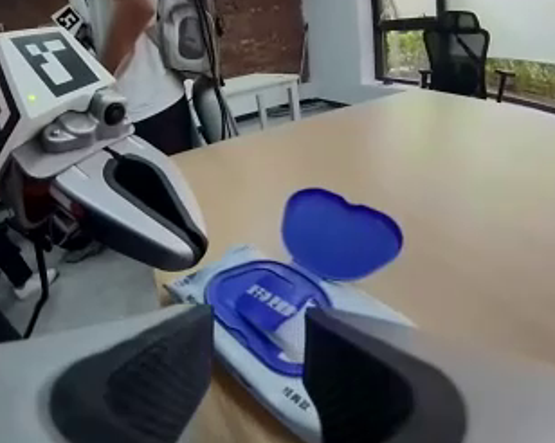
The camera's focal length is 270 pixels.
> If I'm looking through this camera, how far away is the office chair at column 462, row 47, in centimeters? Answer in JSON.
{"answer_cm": 164}
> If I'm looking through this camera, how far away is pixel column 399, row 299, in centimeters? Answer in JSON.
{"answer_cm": 25}
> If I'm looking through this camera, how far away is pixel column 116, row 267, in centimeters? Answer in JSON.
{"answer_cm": 149}
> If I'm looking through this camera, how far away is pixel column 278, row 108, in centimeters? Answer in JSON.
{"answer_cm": 400}
